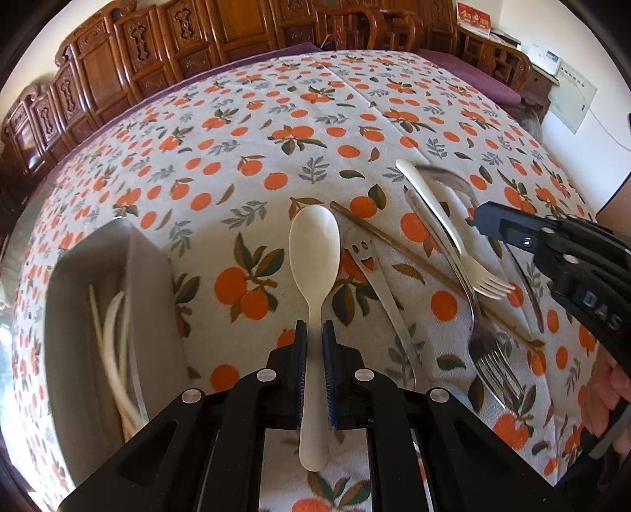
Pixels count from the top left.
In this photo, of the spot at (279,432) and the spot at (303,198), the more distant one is the spot at (303,198).
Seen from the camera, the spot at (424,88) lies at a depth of 11 inches.
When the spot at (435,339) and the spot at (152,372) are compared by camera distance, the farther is the spot at (435,339).
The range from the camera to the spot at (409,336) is 5 inches.
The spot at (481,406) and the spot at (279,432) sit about 5 inches from each other.
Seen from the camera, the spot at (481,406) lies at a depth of 4 inches.
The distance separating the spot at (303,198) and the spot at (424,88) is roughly 13 inches.
